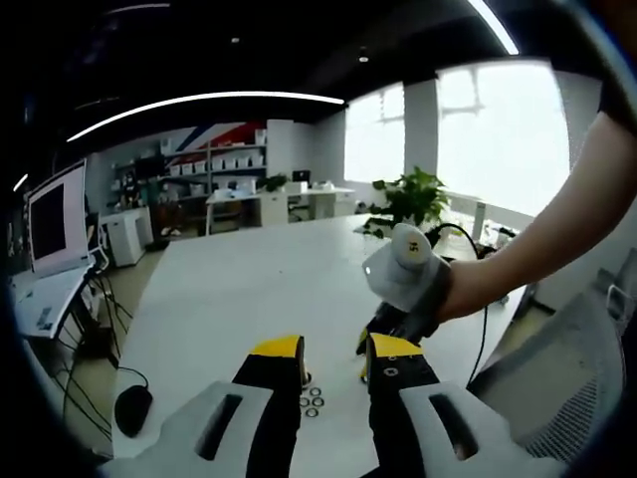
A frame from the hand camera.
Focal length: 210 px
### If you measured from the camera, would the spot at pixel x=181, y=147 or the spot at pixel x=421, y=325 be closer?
the spot at pixel x=421, y=325

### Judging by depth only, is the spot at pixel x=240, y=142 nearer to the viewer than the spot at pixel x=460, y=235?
no

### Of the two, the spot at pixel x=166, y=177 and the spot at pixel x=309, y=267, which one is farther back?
the spot at pixel x=166, y=177

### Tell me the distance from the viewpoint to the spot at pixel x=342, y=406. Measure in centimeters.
24.6 cm

